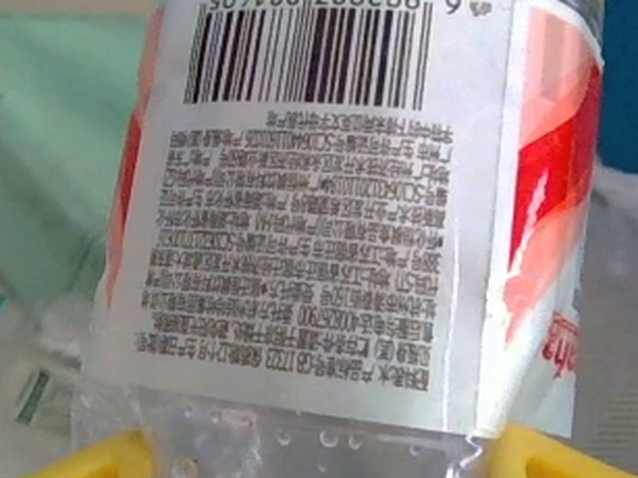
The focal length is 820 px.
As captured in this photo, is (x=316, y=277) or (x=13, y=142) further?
(x=13, y=142)

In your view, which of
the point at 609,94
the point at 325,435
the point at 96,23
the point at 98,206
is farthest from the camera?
the point at 609,94

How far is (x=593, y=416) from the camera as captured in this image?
38.0 centimetres

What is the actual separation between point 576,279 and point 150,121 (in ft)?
0.173

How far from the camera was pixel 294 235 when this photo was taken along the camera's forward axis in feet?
0.275

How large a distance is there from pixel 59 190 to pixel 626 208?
1.003 ft

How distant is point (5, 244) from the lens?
1.623 ft

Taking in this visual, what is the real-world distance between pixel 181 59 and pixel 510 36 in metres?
0.037

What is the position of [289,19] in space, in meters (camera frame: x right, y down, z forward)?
(-0.003, -0.024, 0.088)

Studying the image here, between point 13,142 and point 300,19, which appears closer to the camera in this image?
point 300,19

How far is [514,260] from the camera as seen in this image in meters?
0.084

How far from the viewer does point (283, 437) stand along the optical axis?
8.1 cm

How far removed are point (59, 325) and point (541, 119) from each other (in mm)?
391

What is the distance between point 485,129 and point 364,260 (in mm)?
19

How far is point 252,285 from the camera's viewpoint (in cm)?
8.4

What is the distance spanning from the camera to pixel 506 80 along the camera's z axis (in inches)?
3.37

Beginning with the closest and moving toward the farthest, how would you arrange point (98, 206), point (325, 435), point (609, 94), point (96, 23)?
point (325, 435), point (98, 206), point (96, 23), point (609, 94)

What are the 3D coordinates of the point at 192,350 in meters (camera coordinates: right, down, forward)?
(-0.013, 0.011, 0.086)

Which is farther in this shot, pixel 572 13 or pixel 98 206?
pixel 98 206

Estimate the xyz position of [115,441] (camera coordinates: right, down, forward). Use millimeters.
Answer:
(-22, 22, 89)

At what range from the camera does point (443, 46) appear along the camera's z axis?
0.278 ft

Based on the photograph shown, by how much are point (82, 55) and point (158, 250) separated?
528mm

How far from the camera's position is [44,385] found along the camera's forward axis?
42.6 cm
